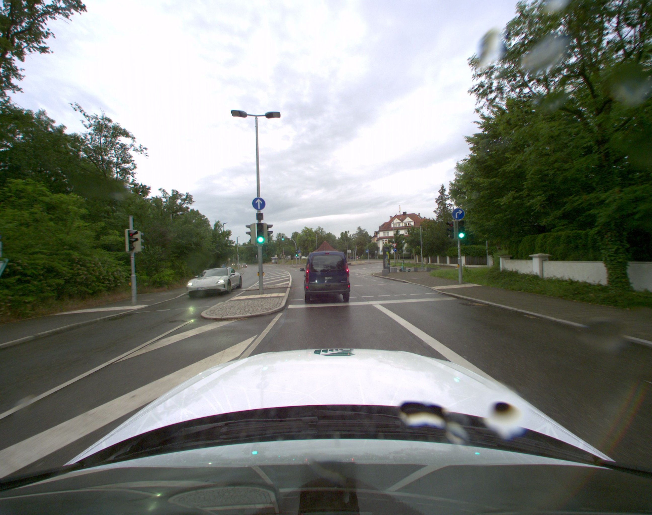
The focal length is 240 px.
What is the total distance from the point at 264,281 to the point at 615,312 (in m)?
18.2

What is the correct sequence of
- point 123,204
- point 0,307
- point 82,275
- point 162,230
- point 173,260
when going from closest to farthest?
point 0,307
point 82,275
point 162,230
point 173,260
point 123,204

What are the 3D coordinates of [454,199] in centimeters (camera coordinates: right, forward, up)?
(1121, 2208, 506)

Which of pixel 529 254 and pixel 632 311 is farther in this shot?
pixel 529 254

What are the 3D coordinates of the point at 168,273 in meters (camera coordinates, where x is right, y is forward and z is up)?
(-10.98, 16.48, -1.15)

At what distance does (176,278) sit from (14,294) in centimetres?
1061

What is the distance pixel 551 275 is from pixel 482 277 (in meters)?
4.95

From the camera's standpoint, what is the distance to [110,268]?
42.5 feet

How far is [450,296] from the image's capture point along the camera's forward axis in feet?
30.2

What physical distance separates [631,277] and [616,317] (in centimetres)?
275

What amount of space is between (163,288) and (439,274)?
60.0 feet

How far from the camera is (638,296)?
5976 mm

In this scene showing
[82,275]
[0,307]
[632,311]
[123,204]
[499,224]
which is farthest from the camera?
[123,204]

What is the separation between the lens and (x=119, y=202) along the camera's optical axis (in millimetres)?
23538

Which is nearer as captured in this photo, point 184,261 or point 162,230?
point 162,230

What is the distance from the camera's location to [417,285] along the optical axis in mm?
12877

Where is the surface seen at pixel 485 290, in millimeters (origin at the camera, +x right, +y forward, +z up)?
(6197, 9735, -1337)

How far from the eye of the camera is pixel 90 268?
37.4ft

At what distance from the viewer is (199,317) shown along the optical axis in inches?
278

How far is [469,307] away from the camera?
23.5ft

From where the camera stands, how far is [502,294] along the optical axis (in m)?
8.57

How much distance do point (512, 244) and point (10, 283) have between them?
20.9 meters

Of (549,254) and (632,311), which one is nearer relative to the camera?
(632,311)
